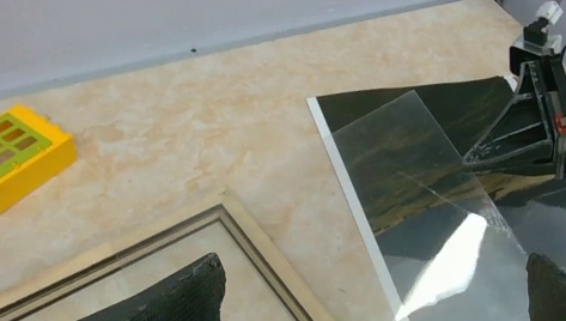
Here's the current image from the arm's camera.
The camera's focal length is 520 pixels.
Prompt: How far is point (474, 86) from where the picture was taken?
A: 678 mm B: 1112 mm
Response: A

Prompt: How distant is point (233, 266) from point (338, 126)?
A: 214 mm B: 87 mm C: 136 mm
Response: A

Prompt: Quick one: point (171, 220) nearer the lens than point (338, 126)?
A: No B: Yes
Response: B

